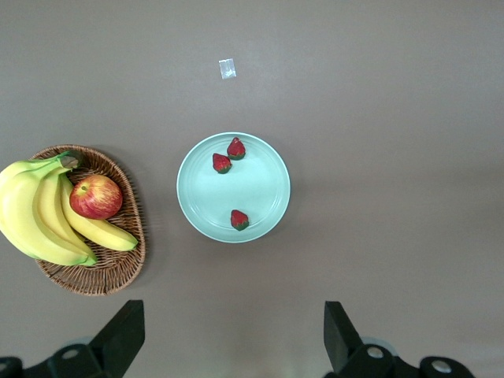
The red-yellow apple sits 404 mm from the gripper's fingertips.
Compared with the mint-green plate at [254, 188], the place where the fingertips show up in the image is lower.
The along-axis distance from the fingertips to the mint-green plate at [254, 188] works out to 394 mm.
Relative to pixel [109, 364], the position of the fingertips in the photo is higher.
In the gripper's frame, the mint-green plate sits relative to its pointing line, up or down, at 35 mm up.
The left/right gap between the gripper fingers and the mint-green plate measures 10 mm right.
